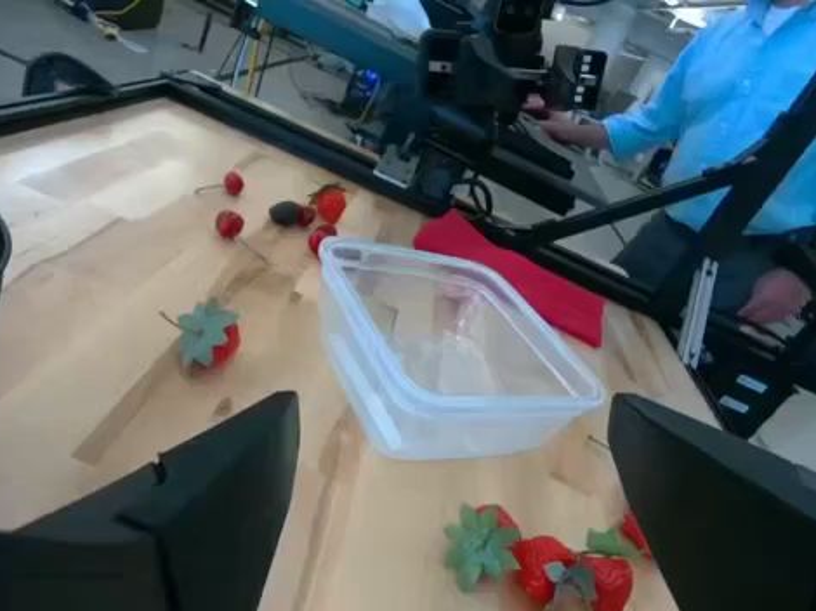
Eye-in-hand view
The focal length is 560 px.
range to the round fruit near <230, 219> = 47.3 cm
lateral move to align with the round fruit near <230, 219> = Left 16.0 cm
